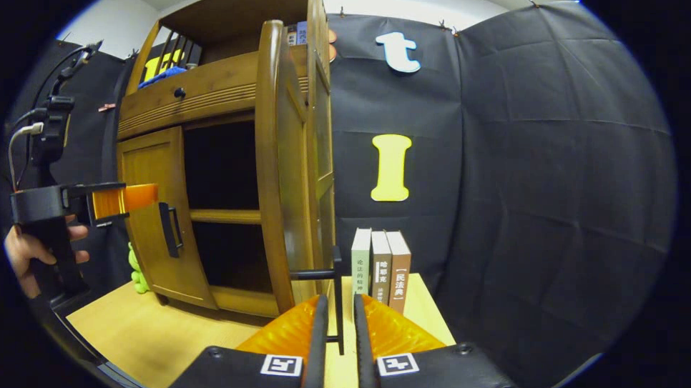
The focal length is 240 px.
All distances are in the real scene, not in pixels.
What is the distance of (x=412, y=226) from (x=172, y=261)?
912 millimetres

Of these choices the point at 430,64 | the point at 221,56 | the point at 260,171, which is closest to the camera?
the point at 260,171

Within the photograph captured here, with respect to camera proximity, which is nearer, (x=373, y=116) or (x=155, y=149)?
(x=155, y=149)

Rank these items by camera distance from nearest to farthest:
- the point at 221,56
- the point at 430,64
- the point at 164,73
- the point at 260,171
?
the point at 260,171 → the point at 164,73 → the point at 221,56 → the point at 430,64

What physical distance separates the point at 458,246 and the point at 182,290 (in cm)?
110.5

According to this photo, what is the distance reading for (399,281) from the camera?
1.531 ft

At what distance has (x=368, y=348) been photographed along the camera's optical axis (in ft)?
0.242

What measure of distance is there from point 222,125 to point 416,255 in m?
0.973

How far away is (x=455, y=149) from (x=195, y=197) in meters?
1.003

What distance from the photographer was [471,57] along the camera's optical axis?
0.788 meters

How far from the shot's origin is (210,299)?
18.10 inches

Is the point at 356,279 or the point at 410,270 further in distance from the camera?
the point at 410,270

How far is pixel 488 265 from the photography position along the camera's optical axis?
78.3cm

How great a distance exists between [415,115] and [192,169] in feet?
2.805

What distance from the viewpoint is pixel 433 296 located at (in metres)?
1.059

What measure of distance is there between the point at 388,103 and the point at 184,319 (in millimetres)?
1177

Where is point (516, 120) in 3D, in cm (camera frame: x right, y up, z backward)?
(64.9, 31.2, -64.4)

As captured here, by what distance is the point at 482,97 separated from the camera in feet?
2.573

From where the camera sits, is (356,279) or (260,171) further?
(356,279)

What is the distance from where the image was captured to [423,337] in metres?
0.078

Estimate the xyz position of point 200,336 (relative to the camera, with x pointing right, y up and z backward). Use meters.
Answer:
(-0.401, -0.459, -0.424)

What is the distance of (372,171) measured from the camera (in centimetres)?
91.3

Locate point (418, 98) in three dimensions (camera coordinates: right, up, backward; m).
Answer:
(0.322, 0.471, -0.879)
